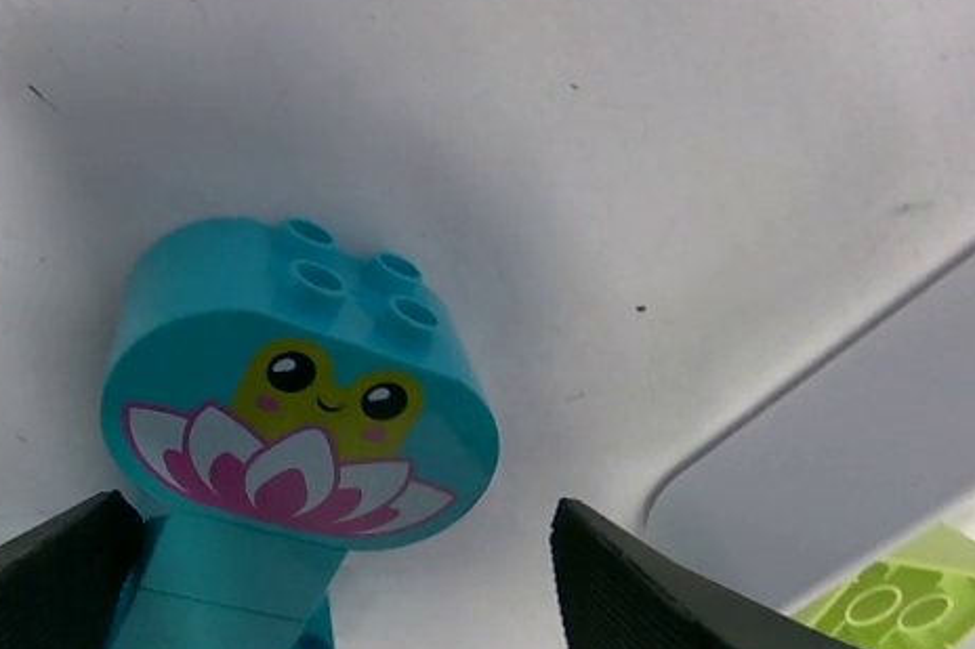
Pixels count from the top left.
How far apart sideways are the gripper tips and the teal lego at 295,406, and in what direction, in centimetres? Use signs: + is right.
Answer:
-0.4
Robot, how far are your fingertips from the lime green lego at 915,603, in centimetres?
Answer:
13.9
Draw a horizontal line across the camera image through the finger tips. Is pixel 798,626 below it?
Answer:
yes
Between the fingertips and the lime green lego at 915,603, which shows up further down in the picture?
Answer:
the lime green lego at 915,603
